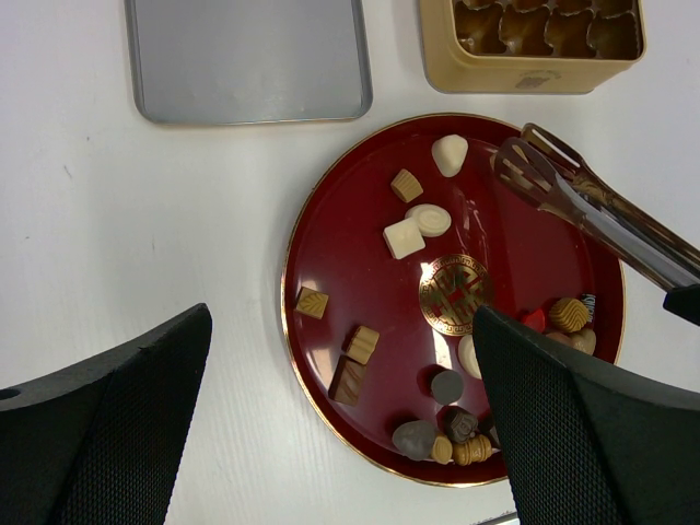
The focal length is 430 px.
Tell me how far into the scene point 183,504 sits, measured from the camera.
I'd say 31.3 cm.
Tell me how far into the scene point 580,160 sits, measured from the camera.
I'd say 30.5 cm.
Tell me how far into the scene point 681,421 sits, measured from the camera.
I'd say 5.8 cm.
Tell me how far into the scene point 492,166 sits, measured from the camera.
I'd say 38.0 cm.
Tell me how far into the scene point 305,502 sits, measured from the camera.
I'd say 33.2 cm.
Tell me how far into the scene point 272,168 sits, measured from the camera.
I'd say 34.4 cm.
